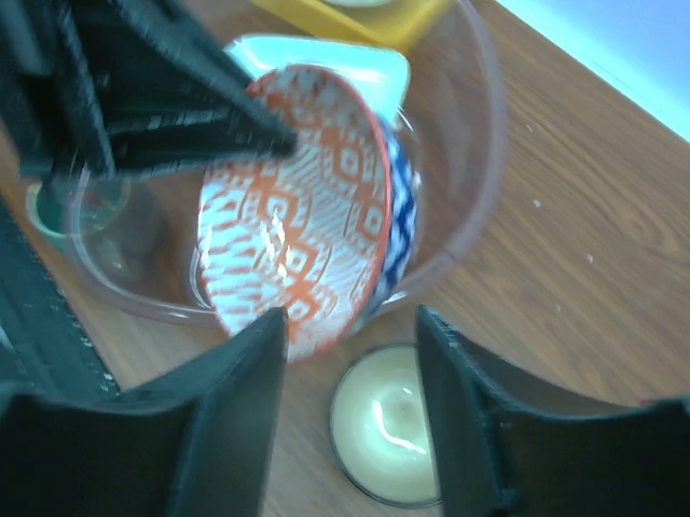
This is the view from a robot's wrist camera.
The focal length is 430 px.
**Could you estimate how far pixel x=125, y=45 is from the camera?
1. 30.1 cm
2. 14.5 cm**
2

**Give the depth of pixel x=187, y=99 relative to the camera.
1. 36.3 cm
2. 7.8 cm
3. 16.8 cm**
3

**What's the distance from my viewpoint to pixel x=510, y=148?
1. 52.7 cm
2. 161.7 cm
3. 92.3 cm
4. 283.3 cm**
1

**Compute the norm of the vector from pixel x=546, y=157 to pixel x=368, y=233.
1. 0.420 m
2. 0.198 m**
1

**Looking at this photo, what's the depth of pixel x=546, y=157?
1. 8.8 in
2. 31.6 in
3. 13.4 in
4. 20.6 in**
4

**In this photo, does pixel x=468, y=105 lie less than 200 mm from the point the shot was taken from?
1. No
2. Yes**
1

